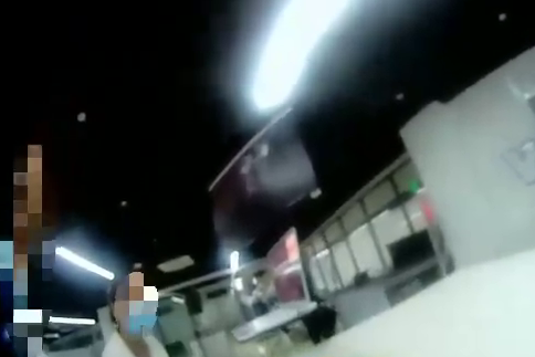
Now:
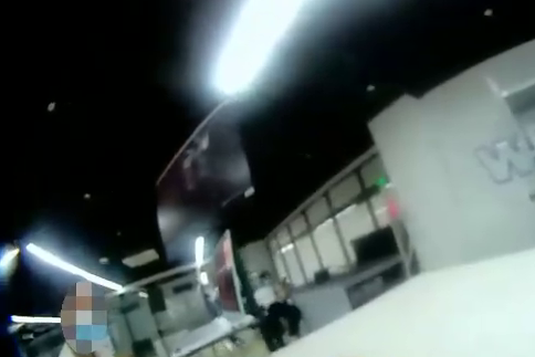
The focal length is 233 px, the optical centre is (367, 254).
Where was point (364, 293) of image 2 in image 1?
[402, 293]
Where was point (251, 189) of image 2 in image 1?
[317, 191]
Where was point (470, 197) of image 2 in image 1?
[501, 199]
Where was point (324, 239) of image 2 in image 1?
[360, 244]
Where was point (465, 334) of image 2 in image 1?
[504, 306]
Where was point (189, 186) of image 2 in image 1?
[249, 189]
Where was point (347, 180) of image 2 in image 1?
[381, 186]
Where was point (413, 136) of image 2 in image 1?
[444, 141]
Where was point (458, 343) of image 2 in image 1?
[499, 312]
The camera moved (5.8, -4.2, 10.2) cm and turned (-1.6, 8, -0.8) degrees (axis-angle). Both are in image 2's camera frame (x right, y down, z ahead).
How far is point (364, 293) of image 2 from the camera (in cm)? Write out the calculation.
Match in image 1: (402, 293)
Lens distortion: small
With the camera's turn undone = (402, 293) rotated by (1.6, -8, 0.8) degrees = (369, 286)
Disparity in y = 286 - 293 = -7 px, too small to triangulate
Depth by eye ≈ 254.8 cm
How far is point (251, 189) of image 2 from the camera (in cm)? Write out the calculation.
Match in image 1: (317, 191)
Lens distortion: too large to triangulate
Depth by eye ≈ 50.6 cm
